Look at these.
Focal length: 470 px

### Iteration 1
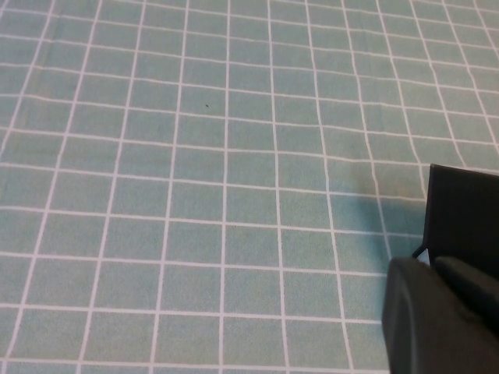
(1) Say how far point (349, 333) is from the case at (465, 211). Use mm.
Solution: 125
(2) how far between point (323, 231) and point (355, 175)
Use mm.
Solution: 74
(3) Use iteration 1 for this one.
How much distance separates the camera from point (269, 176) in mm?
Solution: 432

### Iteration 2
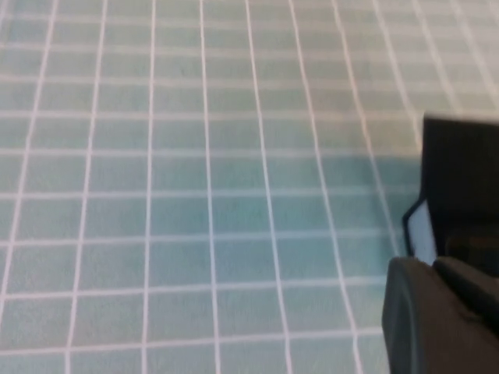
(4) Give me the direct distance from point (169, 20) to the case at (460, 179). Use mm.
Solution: 314
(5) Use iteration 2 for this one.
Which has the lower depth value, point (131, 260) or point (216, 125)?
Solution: point (131, 260)
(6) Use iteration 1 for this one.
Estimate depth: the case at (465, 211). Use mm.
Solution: 348
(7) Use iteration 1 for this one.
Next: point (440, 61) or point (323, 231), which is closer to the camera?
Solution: point (323, 231)
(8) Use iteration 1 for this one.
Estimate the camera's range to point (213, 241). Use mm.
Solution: 388
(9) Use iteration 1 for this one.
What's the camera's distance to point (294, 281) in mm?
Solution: 378
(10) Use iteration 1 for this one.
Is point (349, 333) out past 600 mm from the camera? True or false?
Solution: false
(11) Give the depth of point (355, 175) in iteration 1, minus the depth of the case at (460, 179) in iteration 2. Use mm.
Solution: 113
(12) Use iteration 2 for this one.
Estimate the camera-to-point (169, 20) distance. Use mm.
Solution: 474
